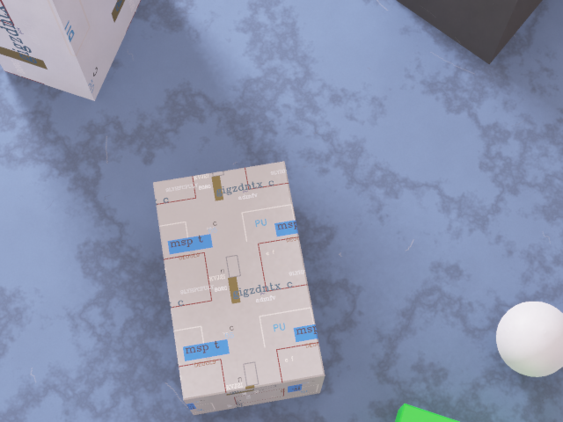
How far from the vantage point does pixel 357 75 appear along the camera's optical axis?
63.0cm

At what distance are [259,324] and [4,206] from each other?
19.4cm

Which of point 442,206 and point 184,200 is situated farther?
point 442,206

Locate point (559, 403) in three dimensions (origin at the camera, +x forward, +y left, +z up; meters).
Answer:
(0.562, -0.161, -0.112)

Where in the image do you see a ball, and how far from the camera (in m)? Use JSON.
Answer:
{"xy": [531, 338], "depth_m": 0.532}

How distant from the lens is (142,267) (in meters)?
0.587

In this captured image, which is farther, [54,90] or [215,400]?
[54,90]

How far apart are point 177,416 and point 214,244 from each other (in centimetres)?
10.8

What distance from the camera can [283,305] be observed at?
0.514 meters

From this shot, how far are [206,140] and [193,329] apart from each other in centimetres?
15.0

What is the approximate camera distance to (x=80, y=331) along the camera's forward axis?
575 mm

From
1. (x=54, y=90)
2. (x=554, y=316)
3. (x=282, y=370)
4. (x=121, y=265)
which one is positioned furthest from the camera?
(x=54, y=90)

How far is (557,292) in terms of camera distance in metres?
0.583

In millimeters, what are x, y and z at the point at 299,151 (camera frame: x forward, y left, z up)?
(612, -11, 38)

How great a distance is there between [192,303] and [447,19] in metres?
0.256

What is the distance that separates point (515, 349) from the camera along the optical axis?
21.15 inches

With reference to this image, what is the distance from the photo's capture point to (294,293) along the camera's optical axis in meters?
0.516

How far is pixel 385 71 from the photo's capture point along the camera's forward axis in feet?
2.069
